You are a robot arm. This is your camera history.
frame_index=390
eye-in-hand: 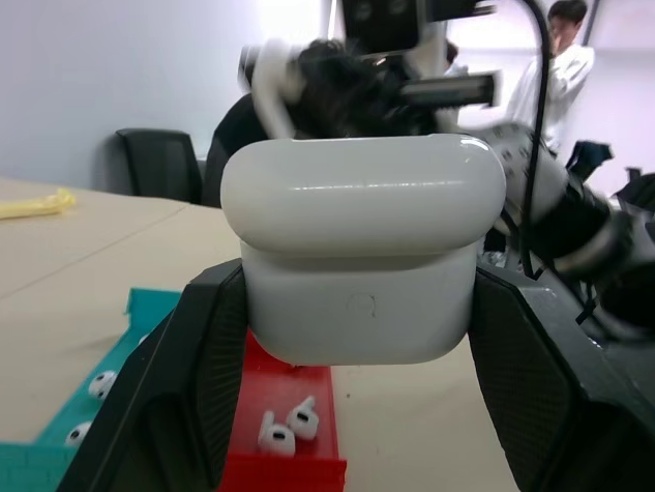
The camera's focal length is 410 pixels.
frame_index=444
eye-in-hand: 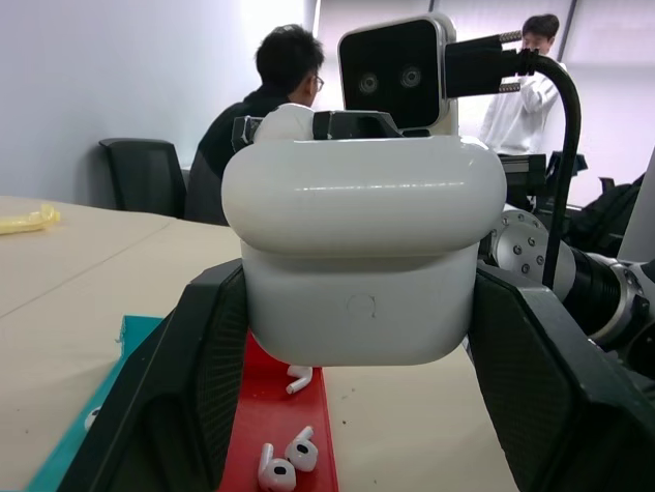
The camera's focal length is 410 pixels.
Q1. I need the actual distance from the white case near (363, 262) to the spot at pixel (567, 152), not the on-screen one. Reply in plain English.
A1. The spot at pixel (567, 152) lies at a distance from the white case near (363, 262) of about 0.129 m.

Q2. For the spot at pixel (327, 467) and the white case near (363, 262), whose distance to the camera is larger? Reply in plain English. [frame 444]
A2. Of the spot at pixel (327, 467) and the white case near (363, 262), the one sitting further away is the spot at pixel (327, 467).

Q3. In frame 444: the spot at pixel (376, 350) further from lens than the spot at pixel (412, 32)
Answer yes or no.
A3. No.

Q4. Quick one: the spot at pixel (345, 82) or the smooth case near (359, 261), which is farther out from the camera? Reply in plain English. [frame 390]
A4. Ranking the smooth case near (359, 261) and the spot at pixel (345, 82) by depth, the farther comes out as the spot at pixel (345, 82).

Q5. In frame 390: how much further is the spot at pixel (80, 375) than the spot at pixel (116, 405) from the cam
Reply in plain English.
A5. The range offset of the spot at pixel (80, 375) beyond the spot at pixel (116, 405) is 0.222 m.

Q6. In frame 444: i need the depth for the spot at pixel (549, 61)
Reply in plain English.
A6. The spot at pixel (549, 61) appears at a camera distance of 0.151 m.

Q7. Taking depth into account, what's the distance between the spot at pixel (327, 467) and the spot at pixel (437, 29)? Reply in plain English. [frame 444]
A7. The straight-line distance between the spot at pixel (327, 467) and the spot at pixel (437, 29) is 0.235 m.

